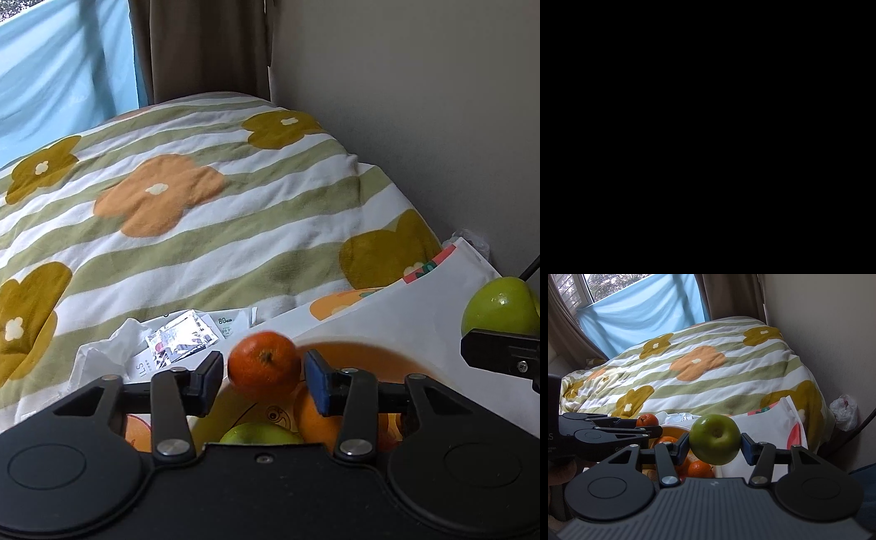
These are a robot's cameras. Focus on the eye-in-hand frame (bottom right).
Does the green apple at column 714, row 438 have a width larger than 6 cm?
No

Please estimate how far the green apple at column 714, row 438 lies from the fruit bowl at column 672, row 430. No need to be exact. Answer in a sentence.
The distance of the green apple at column 714, row 438 from the fruit bowl at column 672, row 430 is about 15 cm.

Give me the depth of the green apple at column 714, row 438. No need to be exact. Answer in a sentence.
The distance between the lens and the green apple at column 714, row 438 is 12 cm.

